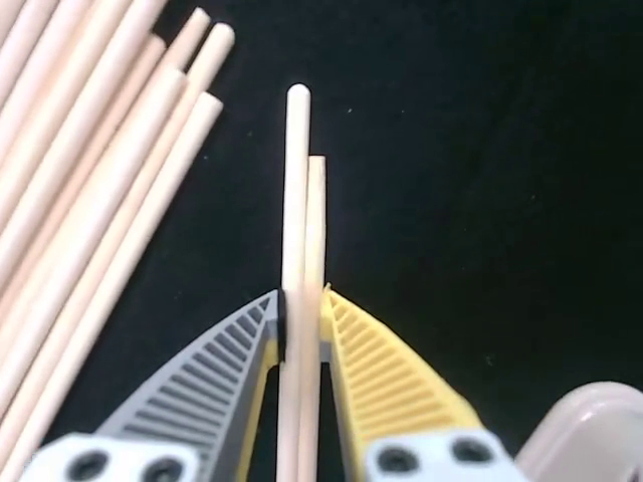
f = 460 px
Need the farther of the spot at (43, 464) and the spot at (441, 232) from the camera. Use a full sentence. Depth comparison of the spot at (43, 464) and the spot at (441, 232): the farther is the spot at (441, 232).
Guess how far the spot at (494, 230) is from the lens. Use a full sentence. The distance from the camera to the spot at (494, 230) is 14.6 cm.
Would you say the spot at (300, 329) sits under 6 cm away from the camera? no
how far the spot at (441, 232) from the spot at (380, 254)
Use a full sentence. The spot at (441, 232) and the spot at (380, 254) are 2.1 cm apart.
